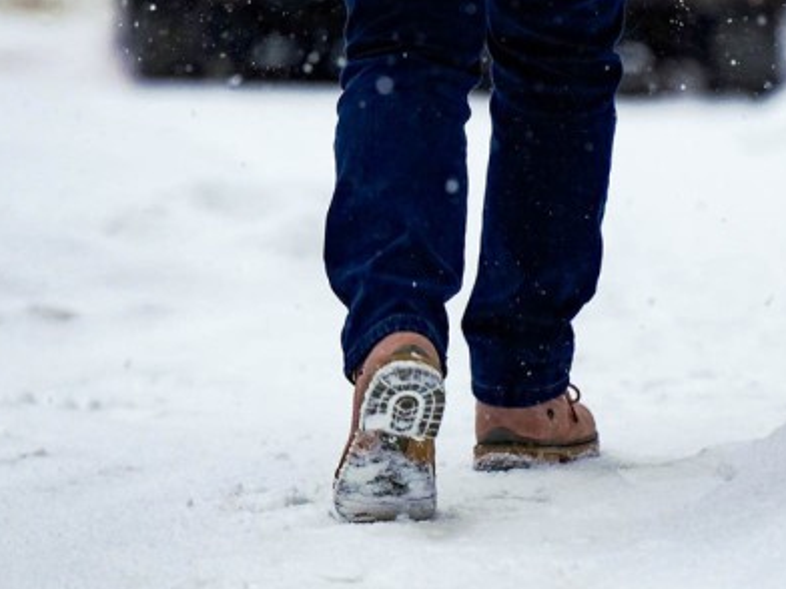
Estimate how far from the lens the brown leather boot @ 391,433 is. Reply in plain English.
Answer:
The depth of the brown leather boot @ 391,433 is 2.47 metres.
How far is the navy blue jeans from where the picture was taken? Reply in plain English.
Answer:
In this image, the depth of the navy blue jeans is roughly 2.55 metres.
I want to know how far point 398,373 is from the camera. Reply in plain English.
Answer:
The picture puts point 398,373 at a depth of 2.44 metres.
